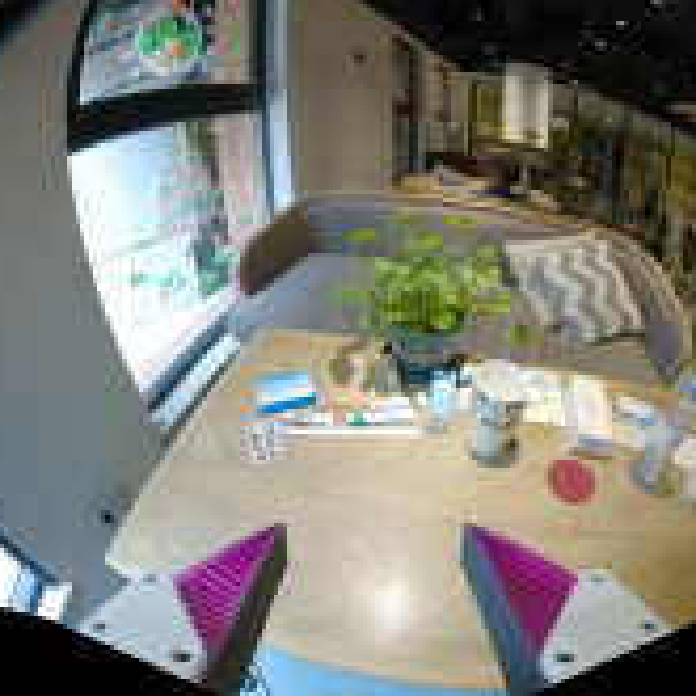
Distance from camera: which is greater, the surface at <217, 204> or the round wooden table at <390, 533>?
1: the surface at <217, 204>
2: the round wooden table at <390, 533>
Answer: 1
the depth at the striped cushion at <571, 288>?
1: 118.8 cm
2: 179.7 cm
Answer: 1
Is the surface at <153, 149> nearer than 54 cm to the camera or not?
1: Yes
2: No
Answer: 2
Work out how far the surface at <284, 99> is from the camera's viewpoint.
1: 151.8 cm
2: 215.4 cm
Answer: 1
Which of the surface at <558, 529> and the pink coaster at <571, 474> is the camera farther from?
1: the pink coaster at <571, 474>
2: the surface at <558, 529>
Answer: 1
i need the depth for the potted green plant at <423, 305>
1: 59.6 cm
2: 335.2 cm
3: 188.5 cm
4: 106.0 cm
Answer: 1
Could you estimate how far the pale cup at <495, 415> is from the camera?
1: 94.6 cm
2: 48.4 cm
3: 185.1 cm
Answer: 2
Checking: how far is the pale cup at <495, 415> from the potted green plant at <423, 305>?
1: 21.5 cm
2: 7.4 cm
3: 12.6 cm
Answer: 1
